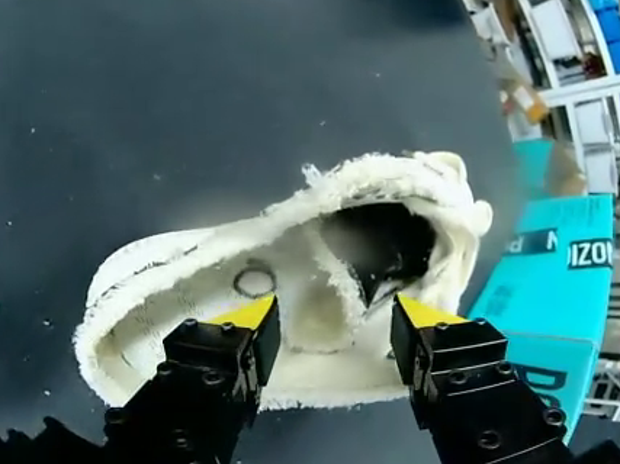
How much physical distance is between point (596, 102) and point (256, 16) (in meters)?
2.09

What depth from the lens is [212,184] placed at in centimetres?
16.0

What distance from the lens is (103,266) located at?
125 mm

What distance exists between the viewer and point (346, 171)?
0.09 meters

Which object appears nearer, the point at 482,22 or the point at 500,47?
the point at 500,47

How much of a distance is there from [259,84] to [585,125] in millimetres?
2133

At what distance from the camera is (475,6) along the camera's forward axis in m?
1.52

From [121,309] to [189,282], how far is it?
45 millimetres

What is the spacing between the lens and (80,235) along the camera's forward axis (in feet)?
0.40

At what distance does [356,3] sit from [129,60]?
0.20 meters

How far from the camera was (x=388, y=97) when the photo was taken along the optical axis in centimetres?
23.3

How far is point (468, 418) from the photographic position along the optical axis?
0.182 ft

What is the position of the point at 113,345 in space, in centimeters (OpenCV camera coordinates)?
(-8.9, 5.4, 11.2)

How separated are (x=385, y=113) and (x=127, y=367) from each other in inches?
9.71

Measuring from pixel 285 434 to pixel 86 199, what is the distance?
19.3cm

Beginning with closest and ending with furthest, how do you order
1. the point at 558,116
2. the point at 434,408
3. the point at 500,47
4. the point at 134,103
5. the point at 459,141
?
the point at 434,408
the point at 134,103
the point at 459,141
the point at 500,47
the point at 558,116

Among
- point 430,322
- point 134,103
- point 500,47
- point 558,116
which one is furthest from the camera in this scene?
point 558,116

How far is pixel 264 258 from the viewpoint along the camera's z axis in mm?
161

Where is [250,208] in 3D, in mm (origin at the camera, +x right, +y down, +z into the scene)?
(-34, -13, 173)

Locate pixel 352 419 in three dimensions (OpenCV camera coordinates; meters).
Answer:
(0.030, 0.157, 0.218)

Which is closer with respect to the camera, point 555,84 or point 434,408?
point 434,408

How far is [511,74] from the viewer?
1.29m

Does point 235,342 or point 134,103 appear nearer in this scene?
point 235,342
